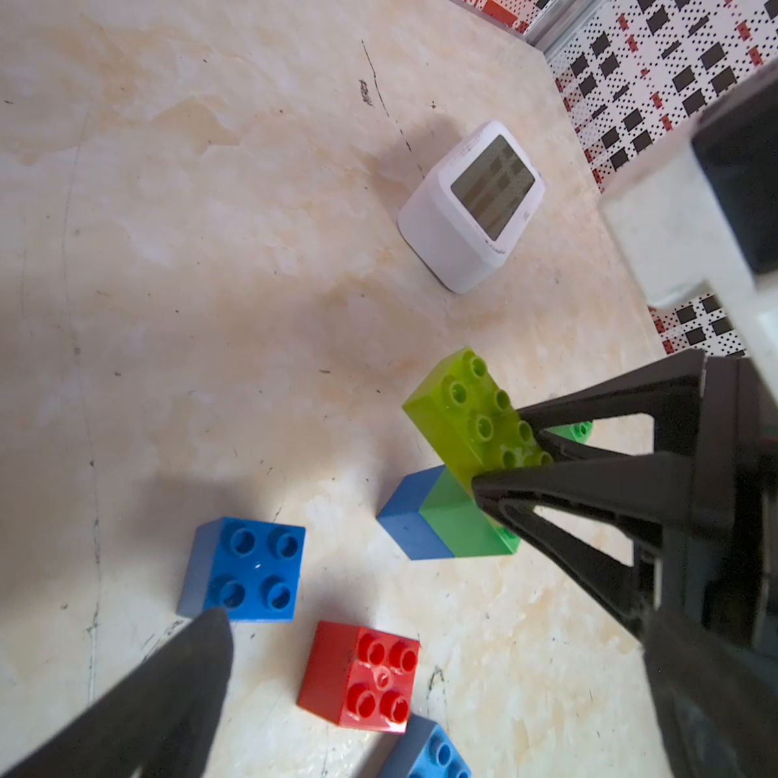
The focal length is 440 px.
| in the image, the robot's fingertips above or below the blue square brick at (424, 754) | Above. |
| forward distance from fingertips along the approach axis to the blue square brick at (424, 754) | 4.3 centimetres. |
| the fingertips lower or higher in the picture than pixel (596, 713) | Higher. |
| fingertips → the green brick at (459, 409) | 8.0 centimetres. |
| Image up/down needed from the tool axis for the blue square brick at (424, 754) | Down. |
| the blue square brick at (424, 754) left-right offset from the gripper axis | 0.5 centimetres to the left. |
